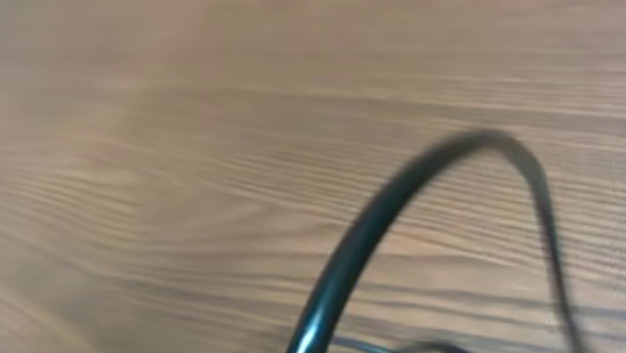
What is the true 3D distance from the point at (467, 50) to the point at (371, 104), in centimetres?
6.6
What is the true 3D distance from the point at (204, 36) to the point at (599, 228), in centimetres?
37.9
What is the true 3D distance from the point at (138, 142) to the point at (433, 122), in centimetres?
24.7
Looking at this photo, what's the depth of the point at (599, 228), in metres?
0.296
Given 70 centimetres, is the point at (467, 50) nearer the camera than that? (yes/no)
Yes.
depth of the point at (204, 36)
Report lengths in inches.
22.3
